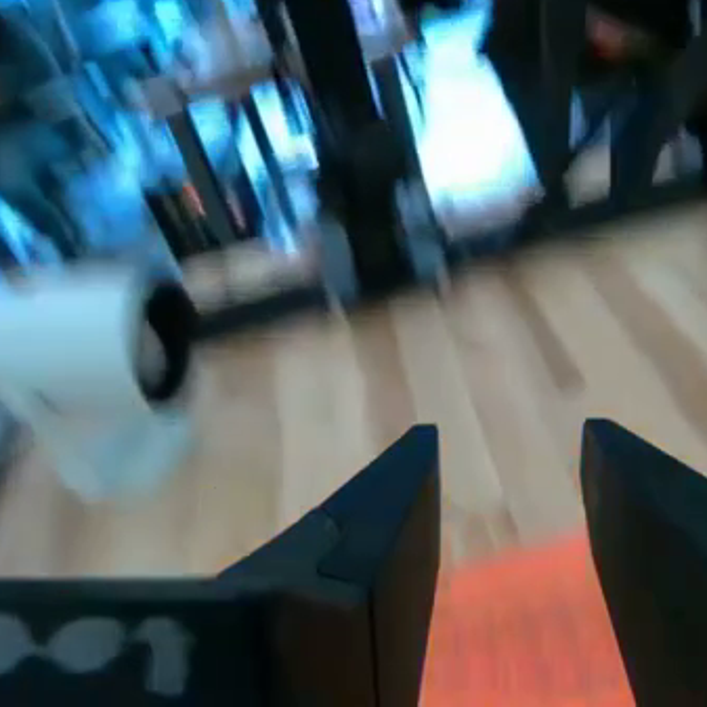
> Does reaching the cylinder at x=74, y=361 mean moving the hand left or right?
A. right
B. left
B. left
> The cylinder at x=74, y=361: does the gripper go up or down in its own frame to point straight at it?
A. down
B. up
A. down
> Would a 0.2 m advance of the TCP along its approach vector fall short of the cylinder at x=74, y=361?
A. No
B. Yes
B. Yes
